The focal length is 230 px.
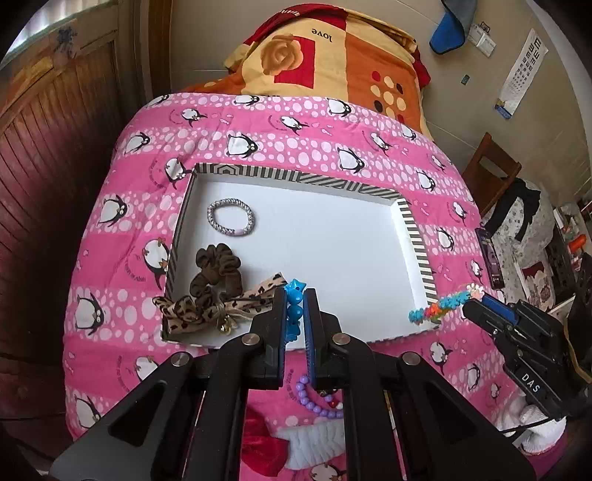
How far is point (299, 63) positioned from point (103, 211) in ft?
1.586

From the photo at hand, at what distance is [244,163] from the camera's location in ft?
1.105

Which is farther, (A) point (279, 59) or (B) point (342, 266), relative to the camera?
(A) point (279, 59)

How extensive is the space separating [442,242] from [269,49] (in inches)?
22.61

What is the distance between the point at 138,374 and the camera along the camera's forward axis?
0.567 feet

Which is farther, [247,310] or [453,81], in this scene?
[453,81]

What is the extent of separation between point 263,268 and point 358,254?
0.135 metres

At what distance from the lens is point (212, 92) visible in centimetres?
43.7

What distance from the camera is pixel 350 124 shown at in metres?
0.420

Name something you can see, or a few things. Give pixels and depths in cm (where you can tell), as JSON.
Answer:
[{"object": "white striped-rim tray", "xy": [414, 241], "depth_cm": 31.8}, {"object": "pink penguin-print bed quilt", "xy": [296, 126], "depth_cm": 38.9}, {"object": "blue plastic bracelet", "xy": [294, 309]}]

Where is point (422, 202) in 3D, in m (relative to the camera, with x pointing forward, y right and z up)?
(0.408, 0.265, 0.082)

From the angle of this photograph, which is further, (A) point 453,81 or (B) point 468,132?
(B) point 468,132

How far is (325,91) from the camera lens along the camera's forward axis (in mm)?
420

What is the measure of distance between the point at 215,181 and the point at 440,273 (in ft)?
1.305

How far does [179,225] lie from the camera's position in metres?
0.232

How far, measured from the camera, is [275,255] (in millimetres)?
277

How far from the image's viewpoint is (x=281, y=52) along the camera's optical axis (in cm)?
39.1

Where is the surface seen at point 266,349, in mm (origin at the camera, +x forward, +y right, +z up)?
(75, -9, -39)
